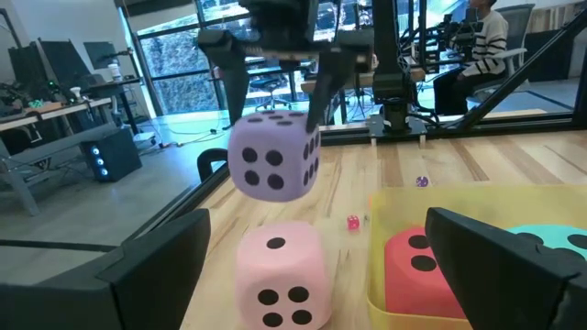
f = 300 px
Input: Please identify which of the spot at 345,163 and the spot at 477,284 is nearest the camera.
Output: spot at 477,284
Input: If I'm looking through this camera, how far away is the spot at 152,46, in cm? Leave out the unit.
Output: 486.5
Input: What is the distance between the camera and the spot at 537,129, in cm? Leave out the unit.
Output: 61.9
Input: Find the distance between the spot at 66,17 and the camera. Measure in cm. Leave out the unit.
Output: 401.2
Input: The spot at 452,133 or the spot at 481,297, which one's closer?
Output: spot at 481,297
